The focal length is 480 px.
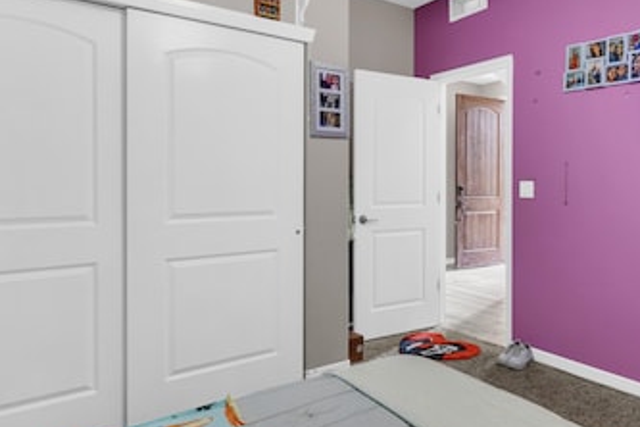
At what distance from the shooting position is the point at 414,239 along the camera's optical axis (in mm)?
3766

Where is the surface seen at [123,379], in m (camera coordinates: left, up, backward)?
(0.84, -0.75, -2.51)

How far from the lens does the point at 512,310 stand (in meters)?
3.25

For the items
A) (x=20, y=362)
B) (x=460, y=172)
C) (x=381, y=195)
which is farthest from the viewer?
(x=460, y=172)

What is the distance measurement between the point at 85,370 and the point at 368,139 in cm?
215

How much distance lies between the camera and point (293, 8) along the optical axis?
9.24ft

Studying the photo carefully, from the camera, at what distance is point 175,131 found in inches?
99.5

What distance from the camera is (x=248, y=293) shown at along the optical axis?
9.03ft

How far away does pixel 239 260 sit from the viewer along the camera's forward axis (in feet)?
8.92

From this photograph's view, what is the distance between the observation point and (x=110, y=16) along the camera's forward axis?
2.38 metres

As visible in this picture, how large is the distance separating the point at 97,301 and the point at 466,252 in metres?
4.39

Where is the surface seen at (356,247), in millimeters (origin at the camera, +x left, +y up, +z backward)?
(-310, -239, -3557)

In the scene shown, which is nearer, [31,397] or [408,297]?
[31,397]

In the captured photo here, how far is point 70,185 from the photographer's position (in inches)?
92.8

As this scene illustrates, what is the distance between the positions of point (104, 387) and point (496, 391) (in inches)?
71.3

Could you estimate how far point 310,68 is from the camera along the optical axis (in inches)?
114

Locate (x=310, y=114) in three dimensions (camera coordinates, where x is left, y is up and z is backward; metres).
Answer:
(0.02, 0.59, -2.88)

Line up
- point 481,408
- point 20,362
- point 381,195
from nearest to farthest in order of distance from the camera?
point 481,408 → point 20,362 → point 381,195

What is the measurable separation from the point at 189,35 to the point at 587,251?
2.52 m

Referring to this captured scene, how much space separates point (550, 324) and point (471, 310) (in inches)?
48.7

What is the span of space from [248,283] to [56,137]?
3.59 feet

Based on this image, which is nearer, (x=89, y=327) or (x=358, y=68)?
(x=89, y=327)

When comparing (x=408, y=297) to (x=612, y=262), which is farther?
(x=408, y=297)
